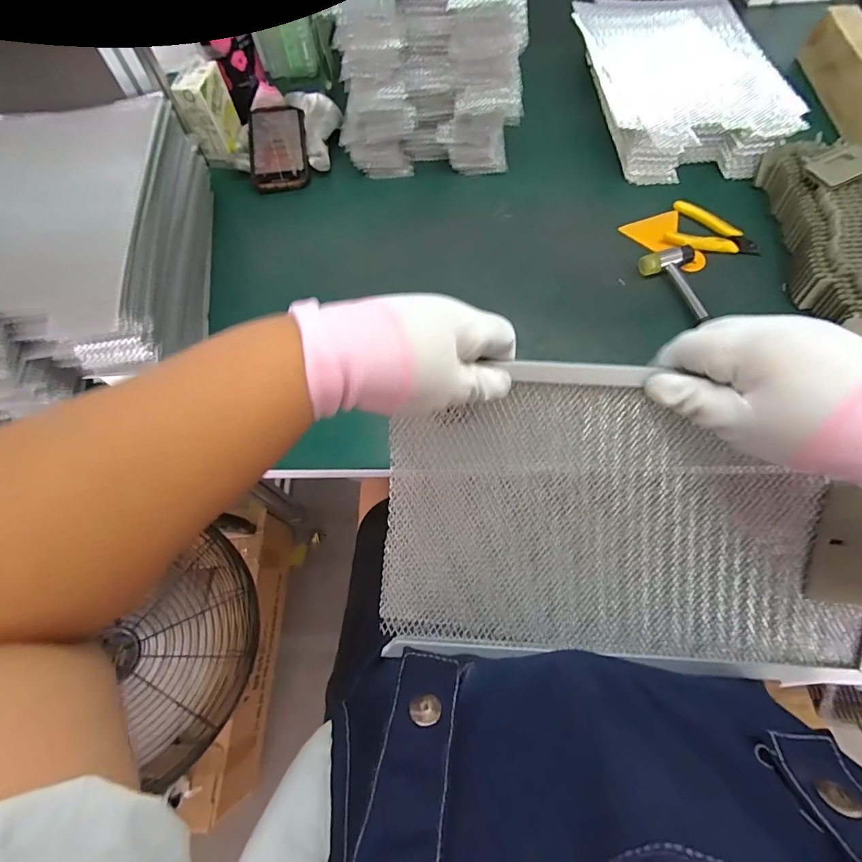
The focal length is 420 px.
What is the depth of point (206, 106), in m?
0.569
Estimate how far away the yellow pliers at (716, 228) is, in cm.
54.0
